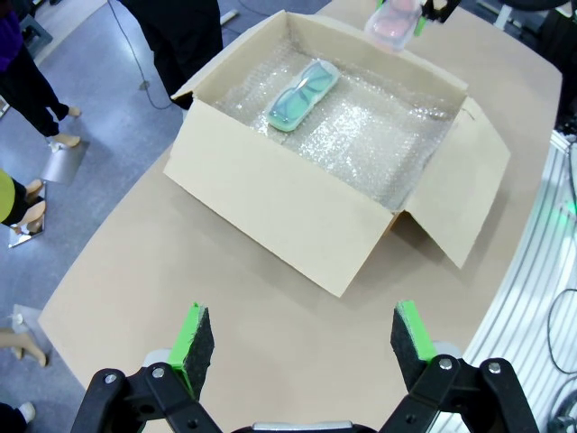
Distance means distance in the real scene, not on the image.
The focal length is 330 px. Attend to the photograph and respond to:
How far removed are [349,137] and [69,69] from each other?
2.586m

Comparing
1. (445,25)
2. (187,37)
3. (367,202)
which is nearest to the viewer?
(367,202)

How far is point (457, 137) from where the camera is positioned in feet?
1.370

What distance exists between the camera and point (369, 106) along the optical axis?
1.791 ft

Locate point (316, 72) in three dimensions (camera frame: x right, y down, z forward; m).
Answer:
(0.052, -0.269, 0.548)

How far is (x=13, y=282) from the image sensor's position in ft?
4.584

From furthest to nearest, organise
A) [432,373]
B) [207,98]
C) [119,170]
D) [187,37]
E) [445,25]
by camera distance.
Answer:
[119,170], [187,37], [445,25], [207,98], [432,373]

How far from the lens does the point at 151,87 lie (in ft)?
5.880

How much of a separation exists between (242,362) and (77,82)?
8.044ft

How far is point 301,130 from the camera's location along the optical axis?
539mm

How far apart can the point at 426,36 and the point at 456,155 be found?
1.326ft

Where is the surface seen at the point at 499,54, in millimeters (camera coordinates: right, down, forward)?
(516, -406, 603)

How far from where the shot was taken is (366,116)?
0.539 m

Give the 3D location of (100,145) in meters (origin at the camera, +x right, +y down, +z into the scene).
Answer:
(-1.099, -0.444, 1.666)

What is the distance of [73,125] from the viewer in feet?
5.759

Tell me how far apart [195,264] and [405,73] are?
46.8 cm

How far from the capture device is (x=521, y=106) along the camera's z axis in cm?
54.7

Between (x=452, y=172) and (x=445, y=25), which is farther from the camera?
(x=445, y=25)

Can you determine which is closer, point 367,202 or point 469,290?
point 367,202

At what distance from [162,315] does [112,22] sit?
2.873m

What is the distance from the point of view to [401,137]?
1.703 feet

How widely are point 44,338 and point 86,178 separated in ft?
3.013
